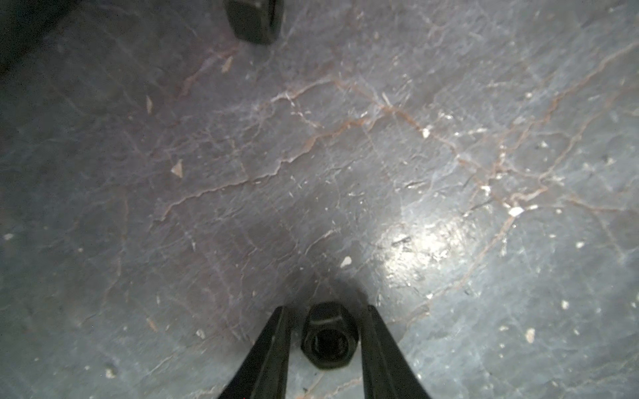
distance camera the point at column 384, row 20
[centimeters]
About 8.0 centimeters from the camera.
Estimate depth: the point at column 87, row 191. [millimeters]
Roughly 89 millimeters from the viewpoint.
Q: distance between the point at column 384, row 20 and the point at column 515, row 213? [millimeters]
It comes to 87 millimeters.
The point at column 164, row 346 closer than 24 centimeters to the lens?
yes
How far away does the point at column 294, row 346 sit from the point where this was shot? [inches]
Estimated at 3.9 inches.
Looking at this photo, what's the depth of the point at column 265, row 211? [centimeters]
9.0 centimeters.
